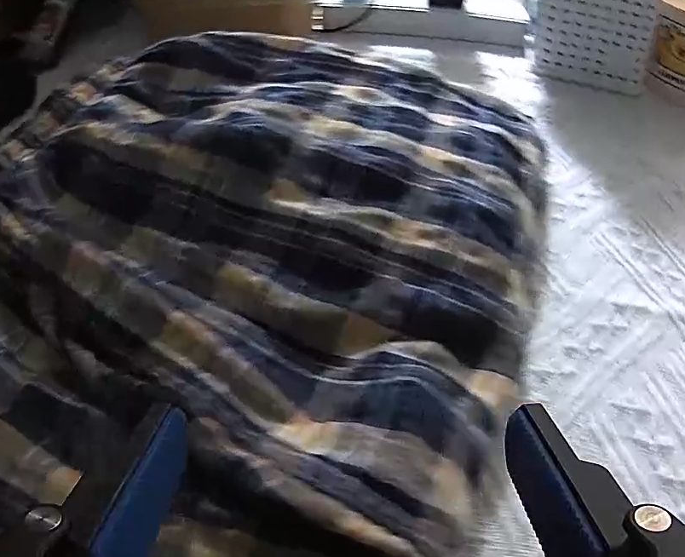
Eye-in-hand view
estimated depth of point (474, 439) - 0.14 meters.
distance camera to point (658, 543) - 0.06 meters.
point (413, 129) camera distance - 0.22 meters.
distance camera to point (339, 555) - 0.11 meters.
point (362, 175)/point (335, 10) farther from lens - Point (335, 10).
